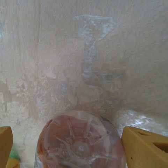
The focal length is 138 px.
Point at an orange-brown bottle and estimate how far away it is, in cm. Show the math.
Pixel: (79, 141)
Endpoints: (38, 139), (120, 139)
Apparent size = 120 - 38 = 82 px
Real size ≈ 5.9 cm
Depth = focal length * real size / apparent size = 138 * 5.9 / 82 = 9.9 cm
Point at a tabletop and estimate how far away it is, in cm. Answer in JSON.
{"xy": [60, 52], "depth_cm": 12.3}
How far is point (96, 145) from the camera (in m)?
0.09
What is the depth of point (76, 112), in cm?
10.4
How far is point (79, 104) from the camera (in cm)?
12.9
